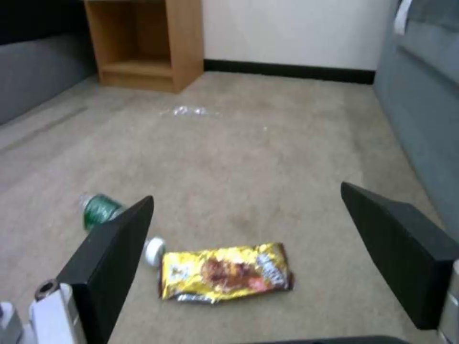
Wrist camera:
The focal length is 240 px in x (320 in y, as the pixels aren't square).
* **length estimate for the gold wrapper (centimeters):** 20
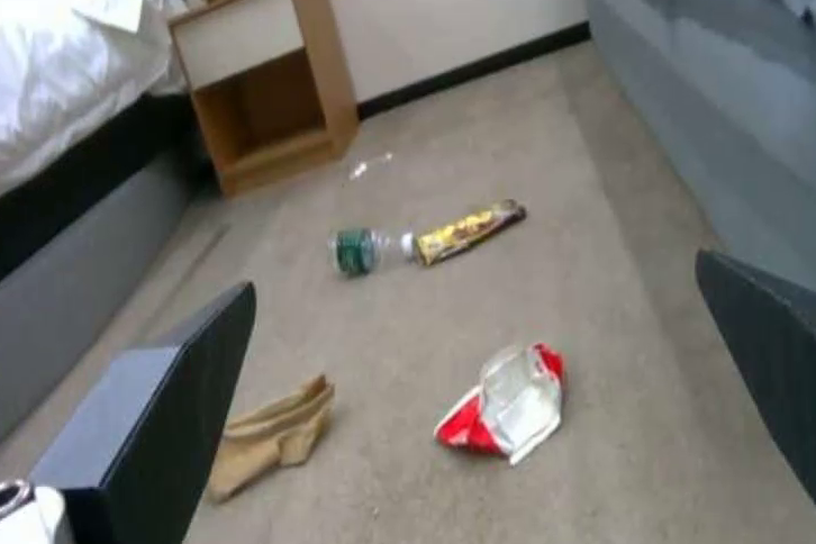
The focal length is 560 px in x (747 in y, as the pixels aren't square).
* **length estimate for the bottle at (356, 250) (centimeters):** 16
